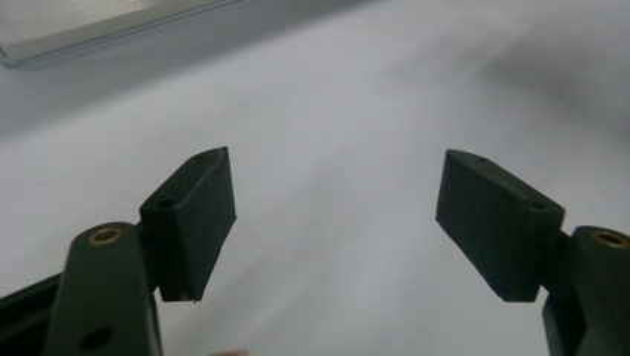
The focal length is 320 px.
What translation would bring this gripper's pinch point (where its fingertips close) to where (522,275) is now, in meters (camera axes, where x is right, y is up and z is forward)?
(0.041, -0.022, -0.033)

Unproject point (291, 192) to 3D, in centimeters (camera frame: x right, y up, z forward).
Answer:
(-1.2, -0.7, 17.3)

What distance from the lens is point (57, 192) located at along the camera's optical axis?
0.490 ft

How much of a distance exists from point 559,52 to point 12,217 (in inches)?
16.41

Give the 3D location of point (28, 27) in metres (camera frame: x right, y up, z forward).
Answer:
(-0.157, 0.083, 0.176)

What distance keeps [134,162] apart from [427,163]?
6.58 inches

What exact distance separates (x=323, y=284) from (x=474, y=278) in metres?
0.08

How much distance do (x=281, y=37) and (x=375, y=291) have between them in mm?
183

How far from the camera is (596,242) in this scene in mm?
69

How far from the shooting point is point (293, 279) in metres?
0.15

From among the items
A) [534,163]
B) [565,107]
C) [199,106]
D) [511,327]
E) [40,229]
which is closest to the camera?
[40,229]

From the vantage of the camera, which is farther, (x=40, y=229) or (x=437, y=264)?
(x=437, y=264)

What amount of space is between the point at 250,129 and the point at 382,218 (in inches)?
3.58

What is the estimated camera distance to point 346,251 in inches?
6.43

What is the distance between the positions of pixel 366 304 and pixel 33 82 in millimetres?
212

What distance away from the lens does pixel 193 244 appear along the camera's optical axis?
0.08 metres

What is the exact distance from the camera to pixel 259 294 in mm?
145

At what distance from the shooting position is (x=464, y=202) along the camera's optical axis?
0.313ft

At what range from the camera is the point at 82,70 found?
18.6cm

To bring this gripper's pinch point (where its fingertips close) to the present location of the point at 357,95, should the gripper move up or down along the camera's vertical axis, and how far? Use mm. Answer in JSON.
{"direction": "up", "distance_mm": 58}

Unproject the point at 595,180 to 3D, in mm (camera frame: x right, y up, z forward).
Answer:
(197, -1, 225)

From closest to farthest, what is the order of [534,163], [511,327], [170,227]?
[170,227]
[511,327]
[534,163]

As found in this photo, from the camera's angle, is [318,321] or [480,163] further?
[318,321]

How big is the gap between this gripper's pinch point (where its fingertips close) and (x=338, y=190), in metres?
0.07

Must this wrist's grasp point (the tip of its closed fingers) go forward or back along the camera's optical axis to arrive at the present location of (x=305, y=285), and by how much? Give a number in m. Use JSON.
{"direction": "forward", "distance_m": 0.039}

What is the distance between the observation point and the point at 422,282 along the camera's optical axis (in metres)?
0.16

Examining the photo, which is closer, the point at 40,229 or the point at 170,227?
the point at 170,227
